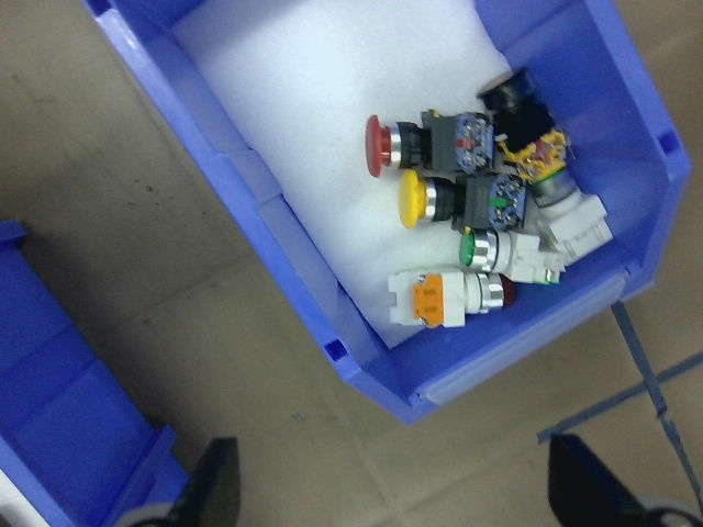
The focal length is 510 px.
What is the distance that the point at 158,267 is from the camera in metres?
0.374

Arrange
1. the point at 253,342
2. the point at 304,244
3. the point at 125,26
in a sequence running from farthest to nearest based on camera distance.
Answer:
the point at 253,342, the point at 304,244, the point at 125,26

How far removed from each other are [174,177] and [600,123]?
0.907ft

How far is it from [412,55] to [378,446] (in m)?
0.297

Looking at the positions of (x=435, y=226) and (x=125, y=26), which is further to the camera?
(x=435, y=226)

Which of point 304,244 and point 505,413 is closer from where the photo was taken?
point 304,244

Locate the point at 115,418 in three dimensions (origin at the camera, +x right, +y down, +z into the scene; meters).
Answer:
(-0.171, 0.111, 0.360)

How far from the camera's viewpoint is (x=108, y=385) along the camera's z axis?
37.4 cm

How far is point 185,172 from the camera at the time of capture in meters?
0.361

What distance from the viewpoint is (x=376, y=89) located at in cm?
34.2

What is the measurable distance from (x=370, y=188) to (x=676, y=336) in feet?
0.894

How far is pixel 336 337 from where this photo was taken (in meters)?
0.257

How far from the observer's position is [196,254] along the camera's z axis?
0.373 metres

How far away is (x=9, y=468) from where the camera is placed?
0.263 m

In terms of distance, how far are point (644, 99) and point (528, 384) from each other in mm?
239

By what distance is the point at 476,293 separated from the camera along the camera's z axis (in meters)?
0.330

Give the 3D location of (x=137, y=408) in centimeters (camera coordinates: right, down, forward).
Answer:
(-16.9, 11.3, 39.4)

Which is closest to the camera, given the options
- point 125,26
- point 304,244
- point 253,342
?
point 125,26

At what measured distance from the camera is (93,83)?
346 mm

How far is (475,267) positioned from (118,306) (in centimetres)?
26.1

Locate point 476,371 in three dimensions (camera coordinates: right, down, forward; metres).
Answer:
(0.073, 0.066, 0.309)

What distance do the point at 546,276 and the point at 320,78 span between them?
0.196 metres

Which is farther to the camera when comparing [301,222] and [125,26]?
[301,222]
